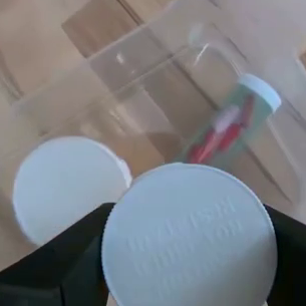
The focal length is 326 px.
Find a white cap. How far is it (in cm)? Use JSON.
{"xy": [190, 249], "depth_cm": 7.9}
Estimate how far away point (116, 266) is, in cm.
7.8
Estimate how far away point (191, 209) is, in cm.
8.0
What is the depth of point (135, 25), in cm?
18.9
